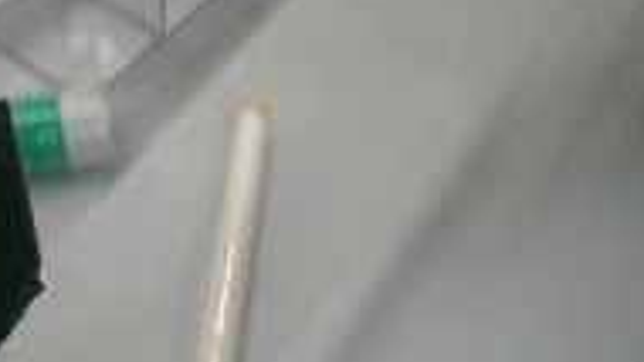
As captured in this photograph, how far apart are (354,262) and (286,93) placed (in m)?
0.075

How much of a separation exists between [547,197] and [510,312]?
0.053 meters

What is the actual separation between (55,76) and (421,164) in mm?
136

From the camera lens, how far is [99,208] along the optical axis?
9.55 inches

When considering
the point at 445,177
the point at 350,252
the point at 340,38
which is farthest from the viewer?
the point at 340,38

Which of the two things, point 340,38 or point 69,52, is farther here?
point 340,38

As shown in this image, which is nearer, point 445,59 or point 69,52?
point 69,52

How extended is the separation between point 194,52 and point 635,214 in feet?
0.591

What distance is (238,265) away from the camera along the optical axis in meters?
0.230

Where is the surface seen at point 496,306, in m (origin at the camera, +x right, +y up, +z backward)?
(0.059, -0.042, -0.245)

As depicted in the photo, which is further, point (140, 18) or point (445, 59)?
point (445, 59)

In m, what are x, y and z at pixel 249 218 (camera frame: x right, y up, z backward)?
(-0.023, -0.012, -0.240)

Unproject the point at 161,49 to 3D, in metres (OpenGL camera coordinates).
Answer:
(-0.061, 0.050, -0.285)

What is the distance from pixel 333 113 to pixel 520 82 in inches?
3.29

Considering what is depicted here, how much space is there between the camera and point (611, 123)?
30.1 cm

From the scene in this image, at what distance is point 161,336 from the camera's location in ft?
0.726

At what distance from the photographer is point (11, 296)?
84 mm

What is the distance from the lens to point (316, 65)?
0.960 ft

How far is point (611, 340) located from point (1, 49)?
0.788 feet

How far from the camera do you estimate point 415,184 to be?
0.268 meters

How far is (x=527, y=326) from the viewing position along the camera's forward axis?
242mm

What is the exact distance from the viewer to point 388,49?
30.4cm

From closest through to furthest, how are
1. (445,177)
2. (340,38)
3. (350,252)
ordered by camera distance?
(350,252)
(445,177)
(340,38)
